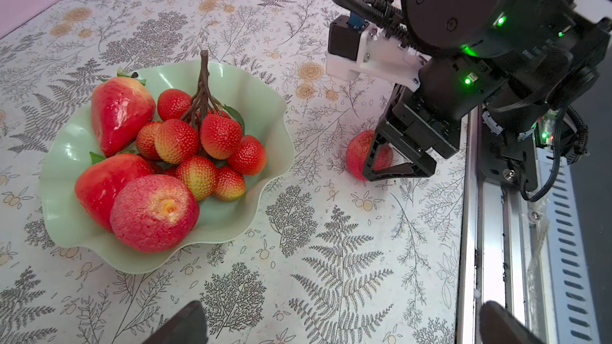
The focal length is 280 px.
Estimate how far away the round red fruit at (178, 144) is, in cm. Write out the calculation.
Physical span ≈ 3.7 cm
Edge pixels: (165, 122), (186, 158)
Apparent span = √((186 - 165)² + (158 - 122)²) = 42 px
Distance = focal length × physical span / apparent span = 280 × 3.7 / 42 = 24.7 cm
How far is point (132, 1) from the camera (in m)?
0.494
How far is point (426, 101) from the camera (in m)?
0.243
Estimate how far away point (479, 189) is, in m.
0.343
